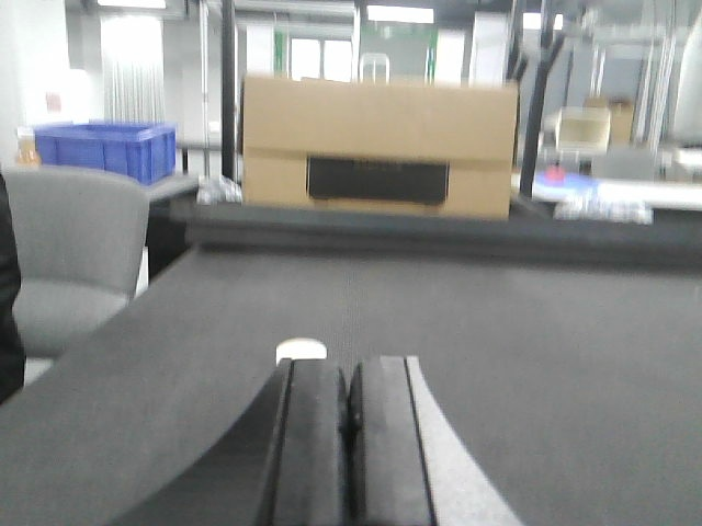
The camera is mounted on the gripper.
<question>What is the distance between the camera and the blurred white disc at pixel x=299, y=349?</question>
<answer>578 millimeters</answer>
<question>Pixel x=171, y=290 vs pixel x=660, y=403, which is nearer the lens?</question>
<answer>Pixel x=660, y=403</answer>
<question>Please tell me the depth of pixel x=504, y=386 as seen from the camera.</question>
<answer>510 millimeters</answer>
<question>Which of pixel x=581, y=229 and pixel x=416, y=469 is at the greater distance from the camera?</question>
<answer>Pixel x=581, y=229</answer>
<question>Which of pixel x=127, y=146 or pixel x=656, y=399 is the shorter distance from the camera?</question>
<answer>Pixel x=656, y=399</answer>
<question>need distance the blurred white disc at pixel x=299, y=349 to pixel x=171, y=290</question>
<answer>238 millimeters</answer>
